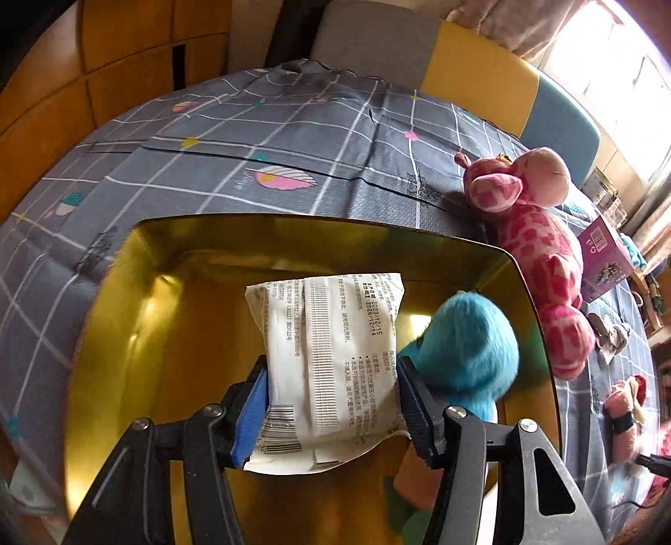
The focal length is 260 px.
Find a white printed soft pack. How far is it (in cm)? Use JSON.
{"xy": [331, 356], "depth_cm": 10.7}
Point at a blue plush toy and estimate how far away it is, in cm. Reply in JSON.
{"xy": [470, 356], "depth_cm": 9.3}
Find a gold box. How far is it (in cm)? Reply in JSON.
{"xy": [126, 302], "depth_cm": 12.9}
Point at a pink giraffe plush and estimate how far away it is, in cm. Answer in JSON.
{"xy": [541, 252], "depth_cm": 15.7}
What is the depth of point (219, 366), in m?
0.144
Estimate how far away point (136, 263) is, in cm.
13.7
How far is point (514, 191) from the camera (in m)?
0.152
